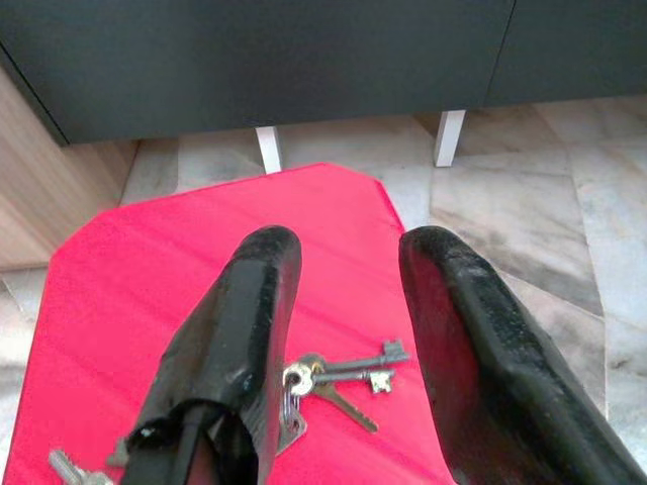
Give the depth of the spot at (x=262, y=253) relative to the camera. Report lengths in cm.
approx. 7.7 centimeters
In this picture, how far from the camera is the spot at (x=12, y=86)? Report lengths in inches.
approx. 25.5 inches
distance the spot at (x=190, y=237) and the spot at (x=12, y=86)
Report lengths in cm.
approx. 57.9 centimeters
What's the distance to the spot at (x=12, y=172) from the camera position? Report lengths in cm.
approx. 63.4 centimeters
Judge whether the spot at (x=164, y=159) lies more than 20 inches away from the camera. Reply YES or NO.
YES
